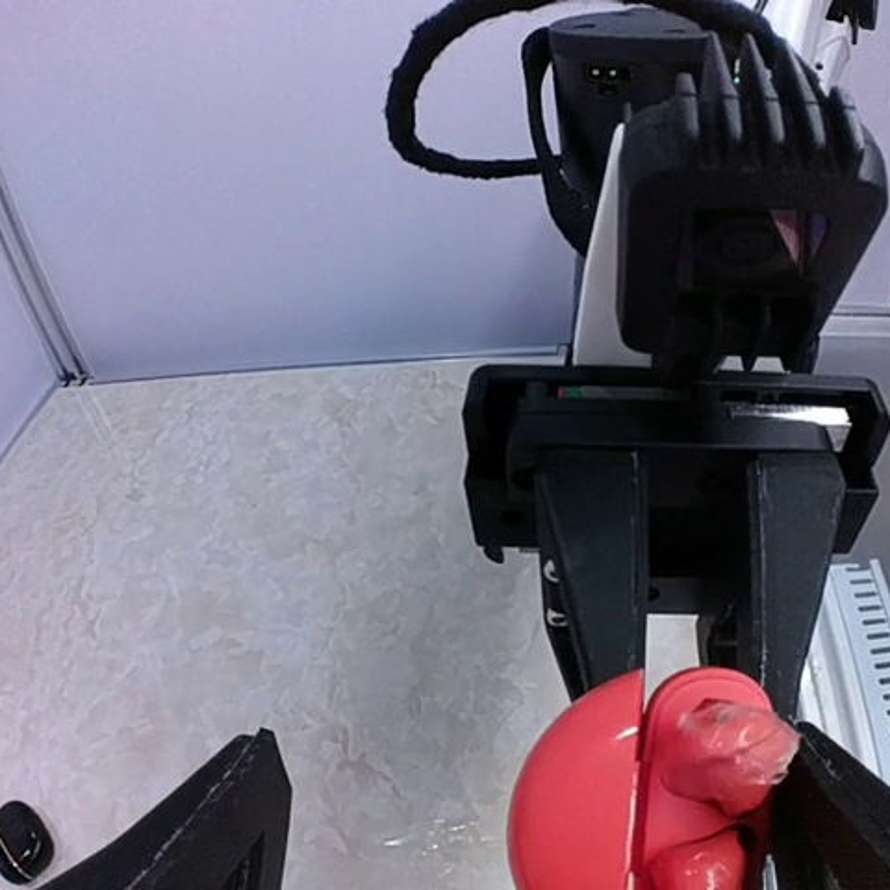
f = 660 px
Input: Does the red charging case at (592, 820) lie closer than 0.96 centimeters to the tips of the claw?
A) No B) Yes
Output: A
